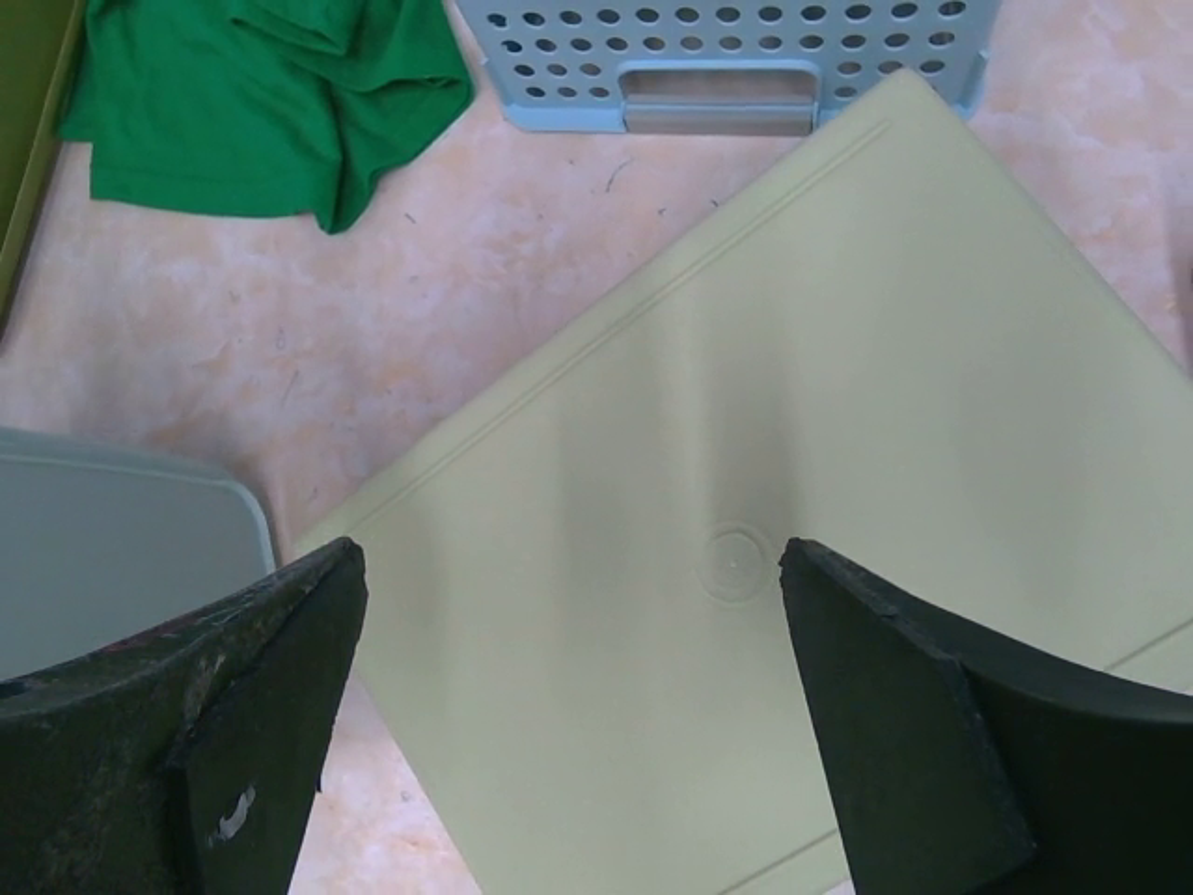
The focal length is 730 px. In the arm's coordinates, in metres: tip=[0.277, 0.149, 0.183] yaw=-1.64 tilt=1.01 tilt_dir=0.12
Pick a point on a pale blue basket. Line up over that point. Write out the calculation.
Pale blue basket: at (565, 60)
Spot straight below the gripper: (656, 546)
Error right in the picture ≈ -0.042 m
Error up in the picture ≈ 0.194 m
Picture right, in the arm's axes = (cos(yaw), sin(yaw)) = (cos(-1.64), sin(-1.64)) = (-0.069, -0.998)
Picture up, in the arm's axes = (-sin(yaw), cos(yaw)) = (0.998, -0.069)
Move = error right * picture right + error up * picture up = -0.042 * (-0.069, -0.998) + 0.194 * (0.998, -0.069) = (0.197, 0.029) m
New position = tip + move = (0.277, 0.149) + (0.197, 0.029) = (0.474, 0.178) m
Length of the move = sqrt(0.197^2 + 0.029^2) = 0.199 m
Lined up before the move (within 0.02 m)? 0.199 >= 0.02, so no
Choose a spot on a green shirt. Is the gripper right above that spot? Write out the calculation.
Green shirt: at (217, 107)
Spot straight below the gripper: (656, 546)
Error right in the picture ≈ -0.240 m
Error up in the picture ≈ 0.220 m
Picture right, in the arm's axes = (cos(yaw), sin(yaw)) = (cos(-1.64), sin(-1.64)) = (-0.069, -0.998)
Picture up, in the arm's axes = (-sin(yaw), cos(yaw)) = (0.998, -0.069)
Move = error right * picture right + error up * picture up = -0.240 * (-0.069, -0.998) + 0.220 * (0.998, -0.069) = (0.236, 0.224) m
New position = tip + move = (0.277, 0.149) + (0.236, 0.224) = (0.513, 0.373) m
Length of the move = sqrt(0.236^2 + 0.224^2) = 0.325 m
Lined up (within 0.02 m)? 0.325 >= 0.02, so no
